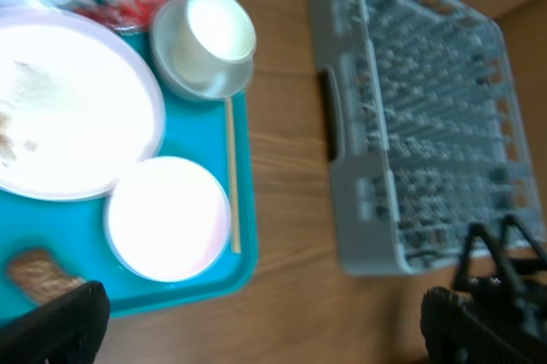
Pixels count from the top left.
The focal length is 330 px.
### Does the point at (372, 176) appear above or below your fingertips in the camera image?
above

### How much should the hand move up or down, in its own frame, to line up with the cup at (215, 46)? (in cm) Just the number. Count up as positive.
5.1

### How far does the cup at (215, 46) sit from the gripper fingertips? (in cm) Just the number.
29.4

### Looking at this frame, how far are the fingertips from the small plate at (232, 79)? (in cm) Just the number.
32.3

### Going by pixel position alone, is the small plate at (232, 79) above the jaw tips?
yes

